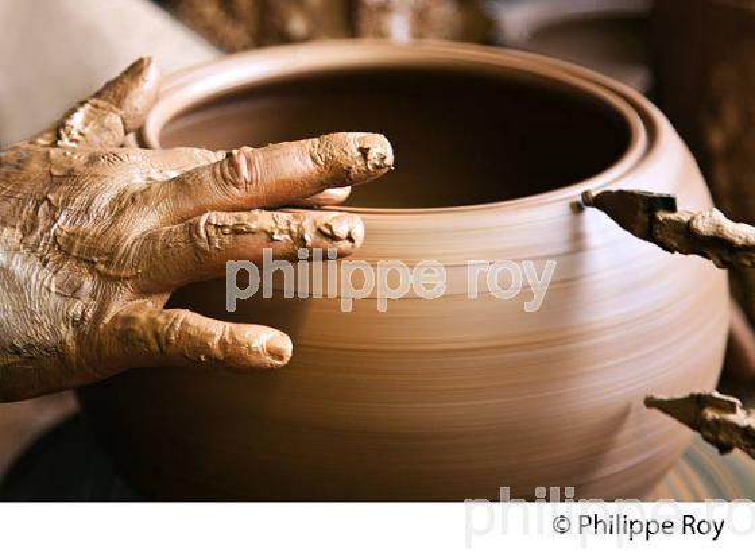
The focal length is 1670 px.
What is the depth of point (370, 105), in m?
0.75
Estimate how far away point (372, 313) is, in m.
0.57
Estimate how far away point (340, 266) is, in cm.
56.9
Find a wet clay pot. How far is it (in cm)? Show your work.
Pixel: (449, 344)
Edge pixels: (88, 403), (708, 204)
Size in the image = √((708 - 88)² + (403 - 204)²) = 651 px
Actual size ≈ 23.0 cm
Distance = focal length × actual size / size in the image = 1670 × 23.0 / 651 = 59.0 cm
